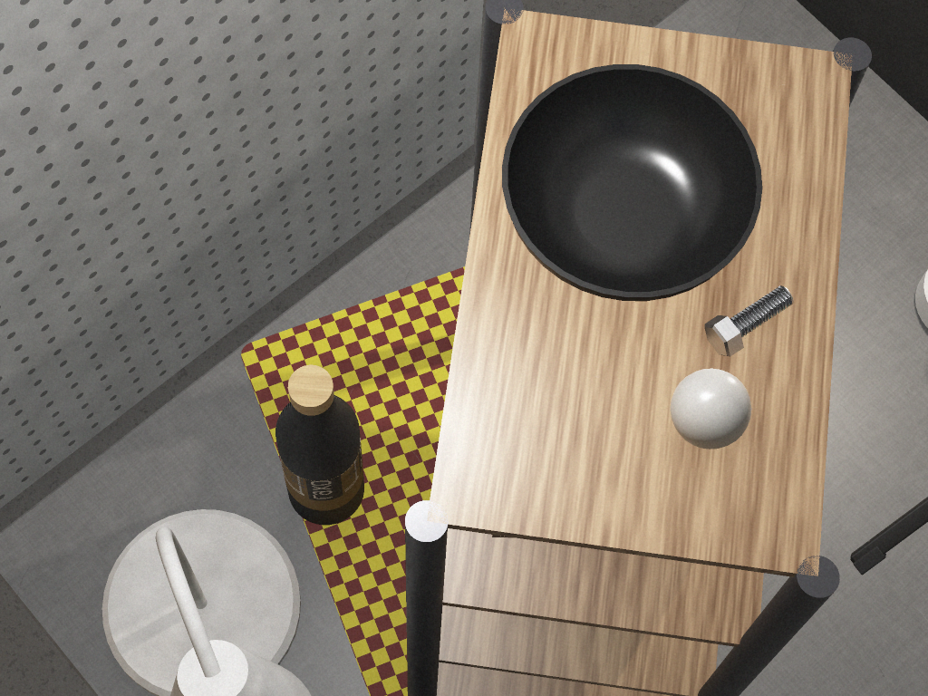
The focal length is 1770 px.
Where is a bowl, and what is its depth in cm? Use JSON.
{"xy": [632, 182], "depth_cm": 94.0}
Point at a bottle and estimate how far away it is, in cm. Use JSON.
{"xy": [320, 449], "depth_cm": 123.6}
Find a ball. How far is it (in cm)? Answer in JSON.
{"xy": [710, 409], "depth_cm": 85.7}
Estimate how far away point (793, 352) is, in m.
0.911
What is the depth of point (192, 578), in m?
1.252
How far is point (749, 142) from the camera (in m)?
0.906
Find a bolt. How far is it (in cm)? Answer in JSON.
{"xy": [745, 322], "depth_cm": 90.1}
